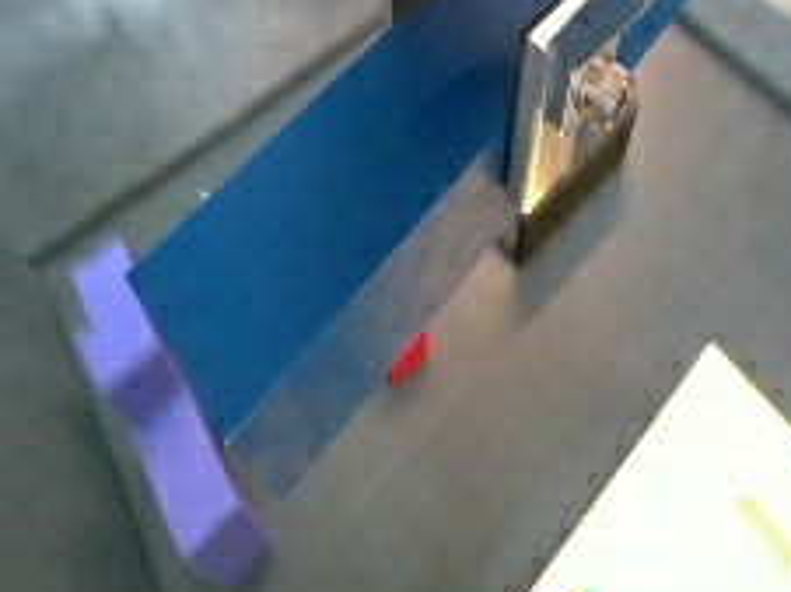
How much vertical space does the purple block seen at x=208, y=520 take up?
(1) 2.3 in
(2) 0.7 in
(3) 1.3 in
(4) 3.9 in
(4) 3.9 in
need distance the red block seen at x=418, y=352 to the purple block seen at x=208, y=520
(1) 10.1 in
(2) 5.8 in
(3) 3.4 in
(2) 5.8 in
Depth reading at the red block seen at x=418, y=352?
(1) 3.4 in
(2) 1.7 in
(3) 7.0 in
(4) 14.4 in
(4) 14.4 in
